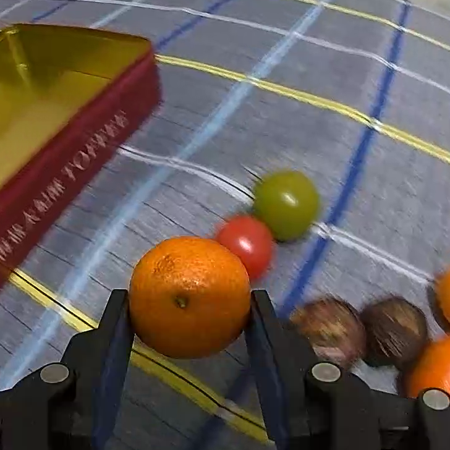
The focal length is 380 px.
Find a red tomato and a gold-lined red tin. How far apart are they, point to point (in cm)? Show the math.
Red tomato: pixel (246, 245), depth ~ 17.0 cm
Gold-lined red tin: pixel (67, 180), depth ~ 21.4 cm
Difference across the image ~ 10.2 cm
Depth difference = 21.4 - 17.0 = 4.4 cm
Straight-line distance = sqrt(difference across the image**2 + depth difference**2) = sqrt(10.2**2 + 4.4**2) = 11.1 cm
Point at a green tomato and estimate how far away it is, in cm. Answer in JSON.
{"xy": [287, 204], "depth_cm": 17.9}
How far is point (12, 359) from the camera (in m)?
0.165
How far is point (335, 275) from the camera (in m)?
0.182
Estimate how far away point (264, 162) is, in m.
0.235
